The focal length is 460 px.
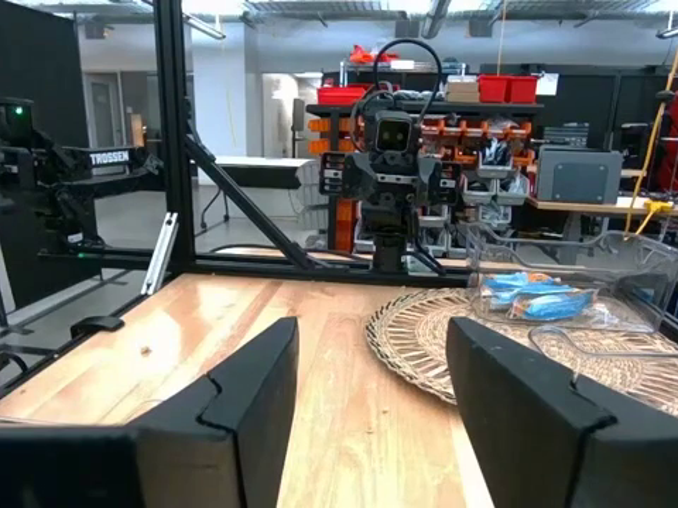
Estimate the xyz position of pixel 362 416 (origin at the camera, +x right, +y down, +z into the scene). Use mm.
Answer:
(21, 149, 418)

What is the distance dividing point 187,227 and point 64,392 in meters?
0.39

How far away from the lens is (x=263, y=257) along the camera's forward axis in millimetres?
856

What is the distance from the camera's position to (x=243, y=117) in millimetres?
5248

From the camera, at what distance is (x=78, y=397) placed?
0.43m

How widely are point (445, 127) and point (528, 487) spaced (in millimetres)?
2477

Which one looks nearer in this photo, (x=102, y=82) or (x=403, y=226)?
(x=403, y=226)

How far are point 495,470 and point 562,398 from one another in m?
0.03

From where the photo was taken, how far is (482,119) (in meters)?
2.37

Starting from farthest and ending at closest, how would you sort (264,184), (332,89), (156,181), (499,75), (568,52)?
1. (568,52)
2. (264,184)
3. (332,89)
4. (499,75)
5. (156,181)

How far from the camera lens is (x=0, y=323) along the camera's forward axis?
2.19 m

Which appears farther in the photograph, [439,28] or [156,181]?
[439,28]

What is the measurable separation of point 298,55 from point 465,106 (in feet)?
10.94

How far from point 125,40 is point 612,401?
5718 mm

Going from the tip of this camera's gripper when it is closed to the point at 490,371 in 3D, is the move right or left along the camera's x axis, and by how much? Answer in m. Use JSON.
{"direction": "right", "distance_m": 0.019}

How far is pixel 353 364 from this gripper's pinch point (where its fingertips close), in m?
0.41

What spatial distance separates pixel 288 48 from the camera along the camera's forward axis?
512.2cm

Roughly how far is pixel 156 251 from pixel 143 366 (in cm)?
28.3

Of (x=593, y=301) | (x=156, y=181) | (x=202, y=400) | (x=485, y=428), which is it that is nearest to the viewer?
(x=202, y=400)

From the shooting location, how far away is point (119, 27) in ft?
15.56

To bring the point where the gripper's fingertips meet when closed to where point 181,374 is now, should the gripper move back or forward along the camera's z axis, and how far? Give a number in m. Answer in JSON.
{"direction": "forward", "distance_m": 0.372}

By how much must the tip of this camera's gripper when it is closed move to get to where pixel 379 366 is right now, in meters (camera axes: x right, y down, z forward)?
(0.036, 0.106, 0.399)

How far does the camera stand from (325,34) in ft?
16.61

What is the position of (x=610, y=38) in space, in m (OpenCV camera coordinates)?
(2.750, -2.182, 4.644)

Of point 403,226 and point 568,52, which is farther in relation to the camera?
point 568,52

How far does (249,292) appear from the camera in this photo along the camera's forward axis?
2.374ft

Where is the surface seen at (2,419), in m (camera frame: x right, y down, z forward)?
(-0.297, 0.146, 0.392)
